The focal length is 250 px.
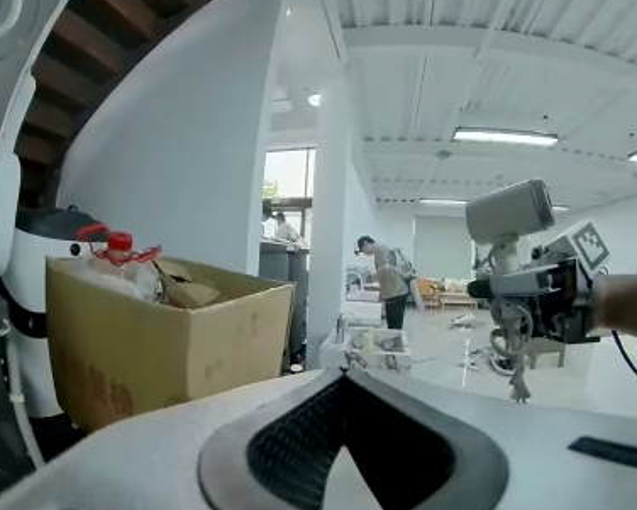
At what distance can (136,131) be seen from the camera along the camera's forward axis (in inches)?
48.19

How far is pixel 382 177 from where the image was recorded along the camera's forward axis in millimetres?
4332

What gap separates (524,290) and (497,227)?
0.285 ft

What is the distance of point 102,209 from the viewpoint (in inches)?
50.63

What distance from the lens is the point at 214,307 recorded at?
1.592 feet

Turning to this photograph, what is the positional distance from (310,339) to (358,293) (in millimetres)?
1421

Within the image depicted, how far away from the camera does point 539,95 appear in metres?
1.705

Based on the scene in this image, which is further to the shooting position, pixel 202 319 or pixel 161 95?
pixel 161 95

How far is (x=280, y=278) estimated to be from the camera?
1.561 meters

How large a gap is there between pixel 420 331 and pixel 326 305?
292.7cm

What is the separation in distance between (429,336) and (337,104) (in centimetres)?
354.9

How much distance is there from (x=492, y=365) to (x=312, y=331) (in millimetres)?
2309

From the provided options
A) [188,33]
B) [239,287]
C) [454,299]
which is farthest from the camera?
[454,299]

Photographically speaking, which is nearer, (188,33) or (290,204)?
(188,33)

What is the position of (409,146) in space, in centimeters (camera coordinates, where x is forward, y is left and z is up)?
(321.6, -124.3, 150.5)

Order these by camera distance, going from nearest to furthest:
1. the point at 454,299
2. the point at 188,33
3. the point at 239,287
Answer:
1. the point at 239,287
2. the point at 188,33
3. the point at 454,299

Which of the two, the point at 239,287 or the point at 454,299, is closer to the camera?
the point at 239,287

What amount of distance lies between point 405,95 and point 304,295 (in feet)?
7.228

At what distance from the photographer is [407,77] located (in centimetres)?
196.1

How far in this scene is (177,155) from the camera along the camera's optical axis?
1121mm

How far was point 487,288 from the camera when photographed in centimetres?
29.2

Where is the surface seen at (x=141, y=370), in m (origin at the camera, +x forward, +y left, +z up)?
(0.426, 0.344, -0.224)

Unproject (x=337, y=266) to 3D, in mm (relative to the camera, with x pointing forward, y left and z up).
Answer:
(1784, -136, -84)
